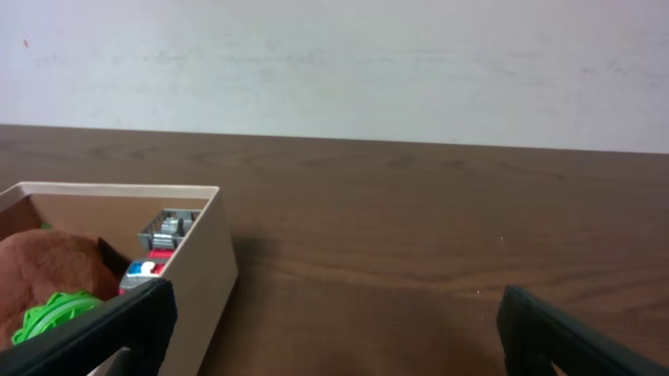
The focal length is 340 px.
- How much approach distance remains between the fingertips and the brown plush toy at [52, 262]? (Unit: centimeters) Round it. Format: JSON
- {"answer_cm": 12}
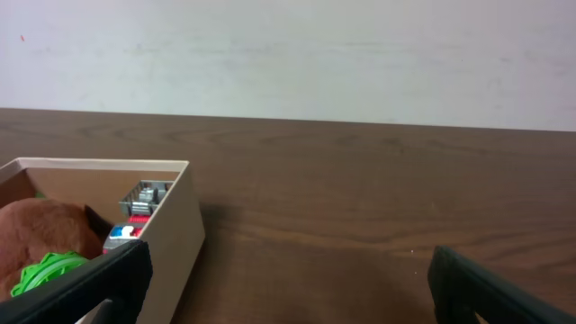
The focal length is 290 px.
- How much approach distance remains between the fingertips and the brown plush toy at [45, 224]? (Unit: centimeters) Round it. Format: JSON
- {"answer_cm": 12}
